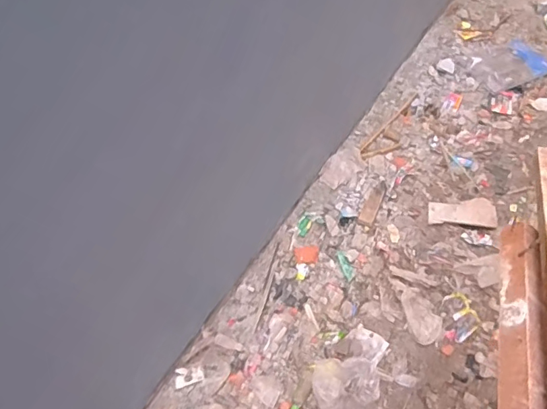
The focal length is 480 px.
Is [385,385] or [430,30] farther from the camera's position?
[430,30]

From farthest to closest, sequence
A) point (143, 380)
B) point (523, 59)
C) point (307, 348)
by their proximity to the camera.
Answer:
point (523, 59) > point (307, 348) > point (143, 380)

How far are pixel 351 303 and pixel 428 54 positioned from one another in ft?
3.687

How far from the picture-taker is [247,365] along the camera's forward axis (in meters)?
1.378

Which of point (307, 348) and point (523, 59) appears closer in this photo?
point (307, 348)

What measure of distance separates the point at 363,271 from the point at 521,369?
1015mm

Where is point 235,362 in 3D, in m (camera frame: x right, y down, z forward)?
(-0.095, 0.423, 1.383)

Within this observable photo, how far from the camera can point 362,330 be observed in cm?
140.8

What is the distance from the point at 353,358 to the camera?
1.362 m

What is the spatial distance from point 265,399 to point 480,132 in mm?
1206

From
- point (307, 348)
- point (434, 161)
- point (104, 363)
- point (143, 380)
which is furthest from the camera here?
point (434, 161)

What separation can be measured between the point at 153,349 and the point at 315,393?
1.380 feet

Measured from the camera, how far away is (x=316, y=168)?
165.0 cm

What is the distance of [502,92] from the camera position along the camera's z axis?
187.0 centimetres

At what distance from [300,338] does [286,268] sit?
215mm

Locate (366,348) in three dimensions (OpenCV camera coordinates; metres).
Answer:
(0.265, 0.401, 1.378)

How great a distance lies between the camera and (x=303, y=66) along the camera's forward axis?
1252 mm

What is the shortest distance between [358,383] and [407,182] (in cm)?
69.2

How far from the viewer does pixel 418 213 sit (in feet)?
5.257

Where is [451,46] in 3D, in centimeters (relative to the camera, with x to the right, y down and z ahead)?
(78.1, -69.6, 198.5)

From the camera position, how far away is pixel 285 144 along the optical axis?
4.613 ft

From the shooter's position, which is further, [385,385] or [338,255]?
[338,255]

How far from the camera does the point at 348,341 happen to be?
139.4 centimetres
